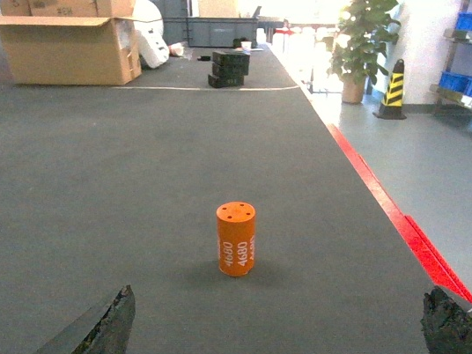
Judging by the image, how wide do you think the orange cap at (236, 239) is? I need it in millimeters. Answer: 42 mm.
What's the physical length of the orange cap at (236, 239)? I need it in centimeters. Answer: 8.9 cm.
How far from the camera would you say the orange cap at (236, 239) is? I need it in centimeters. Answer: 39.8 cm.
